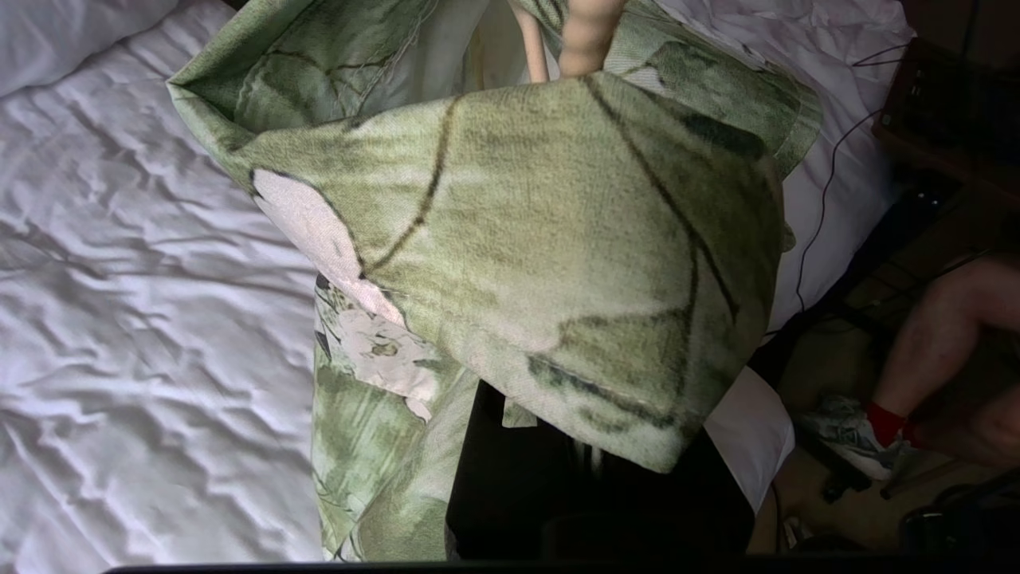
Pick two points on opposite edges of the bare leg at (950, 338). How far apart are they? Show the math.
Actual size ≈ 15.0 cm
Opposite edges: (922, 300), (967, 360)
Size in pixels = √((967 − 922)² + (360 − 300)²) = 75 px
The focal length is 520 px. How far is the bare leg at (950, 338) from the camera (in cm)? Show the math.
Distance = focal length × actual size ÷ size in pixels = 520 × 15.0 ÷ 75 = 104.0 cm
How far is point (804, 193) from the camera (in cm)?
98.5
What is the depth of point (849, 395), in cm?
134.1
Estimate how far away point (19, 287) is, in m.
0.505
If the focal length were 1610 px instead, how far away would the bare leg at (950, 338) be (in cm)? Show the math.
Distance = focal length × actual size ÷ size in pixels = 1610 × 15.0 ÷ 75 = 322.0 cm
